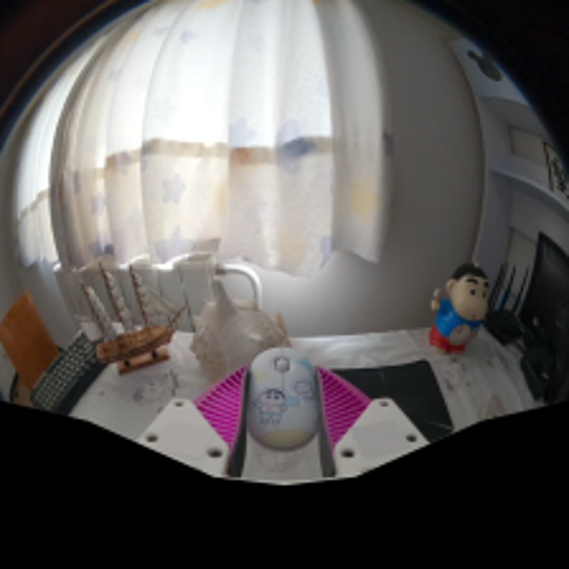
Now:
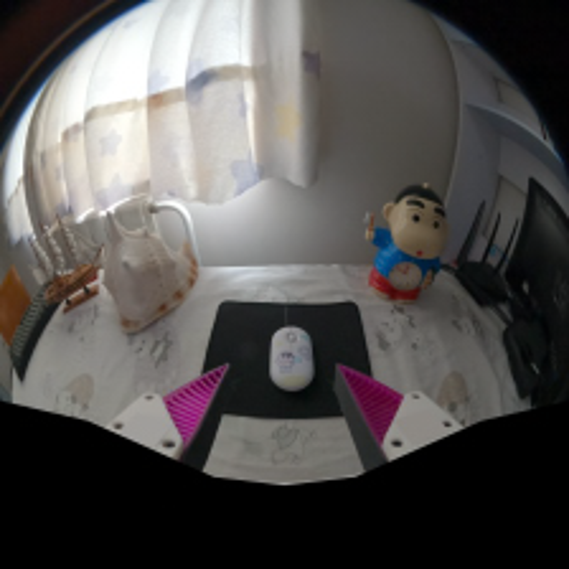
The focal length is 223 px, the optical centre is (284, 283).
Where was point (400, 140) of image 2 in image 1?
[441, 214]
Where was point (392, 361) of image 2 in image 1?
[457, 397]
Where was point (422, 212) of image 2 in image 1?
[477, 287]
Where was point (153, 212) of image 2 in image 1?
[220, 273]
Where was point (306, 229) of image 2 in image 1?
[362, 297]
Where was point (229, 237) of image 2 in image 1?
[292, 304]
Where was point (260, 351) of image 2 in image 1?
hidden
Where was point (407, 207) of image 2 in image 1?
[466, 283]
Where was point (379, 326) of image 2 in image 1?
[445, 374]
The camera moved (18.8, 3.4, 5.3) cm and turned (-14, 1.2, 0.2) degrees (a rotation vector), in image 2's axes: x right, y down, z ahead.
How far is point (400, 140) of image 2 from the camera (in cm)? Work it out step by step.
Same point in image 1: (441, 214)
Lens distortion: too large to triangulate
Estimated depth ≈ 46.2 cm
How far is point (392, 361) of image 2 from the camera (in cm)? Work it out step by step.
Same point in image 1: (457, 397)
Lens distortion: too large to triangulate
Estimated depth ≈ 31.0 cm
